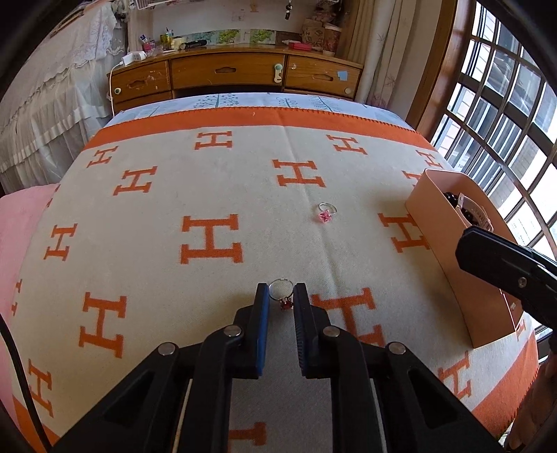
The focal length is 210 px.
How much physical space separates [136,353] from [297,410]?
0.103 m

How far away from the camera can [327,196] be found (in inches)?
7.59

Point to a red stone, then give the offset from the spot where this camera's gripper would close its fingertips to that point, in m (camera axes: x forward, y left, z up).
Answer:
(285, 305), offset (-0.004, -0.006, -0.007)

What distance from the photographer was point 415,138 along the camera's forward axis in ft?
1.083

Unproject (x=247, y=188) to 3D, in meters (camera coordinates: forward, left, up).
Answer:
(0.189, 0.027, 0.044)

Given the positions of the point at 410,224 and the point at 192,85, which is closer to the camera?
the point at 410,224

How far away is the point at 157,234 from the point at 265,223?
8.8cm

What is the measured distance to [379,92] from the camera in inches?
28.85

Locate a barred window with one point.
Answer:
(504, 104)

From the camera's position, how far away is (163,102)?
1.099 feet

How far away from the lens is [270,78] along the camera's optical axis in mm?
724

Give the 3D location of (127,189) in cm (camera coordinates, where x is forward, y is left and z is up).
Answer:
(17.8, 15.4, 4.9)

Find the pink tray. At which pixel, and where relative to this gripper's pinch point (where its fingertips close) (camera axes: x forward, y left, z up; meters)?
[434, 223], offset (0.031, -0.149, 0.047)

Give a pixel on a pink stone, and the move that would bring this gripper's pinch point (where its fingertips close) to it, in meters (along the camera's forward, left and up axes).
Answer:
[325, 212], offset (0.046, -0.041, 0.055)

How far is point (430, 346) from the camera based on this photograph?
114 mm

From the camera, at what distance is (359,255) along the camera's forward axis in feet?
0.517

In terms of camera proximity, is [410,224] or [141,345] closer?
[141,345]

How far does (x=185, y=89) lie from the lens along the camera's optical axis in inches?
28.79

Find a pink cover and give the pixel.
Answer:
(21, 223)

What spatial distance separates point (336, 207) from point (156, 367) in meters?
0.175

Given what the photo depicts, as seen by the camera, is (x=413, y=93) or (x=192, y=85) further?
(x=192, y=85)

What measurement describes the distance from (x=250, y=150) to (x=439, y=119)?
33.39 inches
